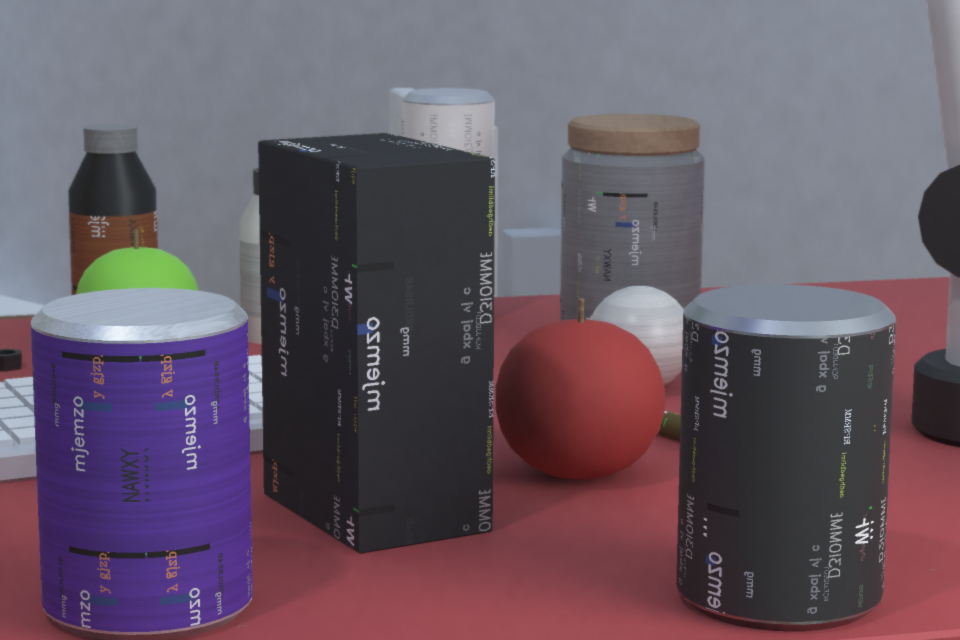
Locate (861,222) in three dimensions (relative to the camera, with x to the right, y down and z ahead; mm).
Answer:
(665, -170, 3671)

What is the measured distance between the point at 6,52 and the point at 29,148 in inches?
9.91

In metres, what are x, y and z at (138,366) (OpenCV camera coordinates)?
(-0.113, 0.015, 0.695)

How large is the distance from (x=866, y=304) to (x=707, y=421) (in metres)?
0.070

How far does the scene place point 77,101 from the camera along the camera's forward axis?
16.989ft

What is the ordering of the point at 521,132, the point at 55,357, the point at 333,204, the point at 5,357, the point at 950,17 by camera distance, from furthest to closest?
the point at 521,132 > the point at 5,357 > the point at 950,17 > the point at 333,204 > the point at 55,357

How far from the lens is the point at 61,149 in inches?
206.81

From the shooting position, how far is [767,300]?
0.744m

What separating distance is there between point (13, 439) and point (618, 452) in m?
0.264

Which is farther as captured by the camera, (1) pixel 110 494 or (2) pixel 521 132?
(2) pixel 521 132

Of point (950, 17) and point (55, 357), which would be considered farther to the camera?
point (950, 17)

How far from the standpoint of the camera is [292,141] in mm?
855

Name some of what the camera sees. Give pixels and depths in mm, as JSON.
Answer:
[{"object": "can", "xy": [784, 455], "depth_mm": 715}, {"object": "jar", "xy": [630, 208], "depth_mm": 1114}]

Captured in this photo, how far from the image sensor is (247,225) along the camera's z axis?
116.7cm

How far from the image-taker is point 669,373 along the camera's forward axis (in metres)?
1.055

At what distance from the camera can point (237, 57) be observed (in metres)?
4.743

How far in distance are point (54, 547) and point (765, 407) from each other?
247mm

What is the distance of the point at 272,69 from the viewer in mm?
4668
